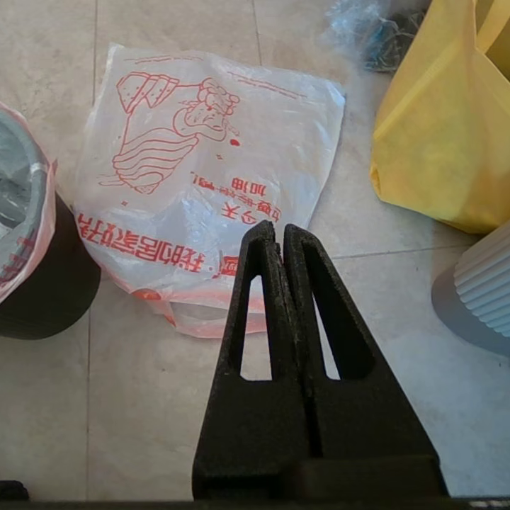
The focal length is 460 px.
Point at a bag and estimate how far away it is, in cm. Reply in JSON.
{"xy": [213, 129], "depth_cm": 63.7}
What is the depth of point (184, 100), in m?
0.664
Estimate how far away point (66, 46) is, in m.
0.774
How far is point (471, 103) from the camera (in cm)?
42.9
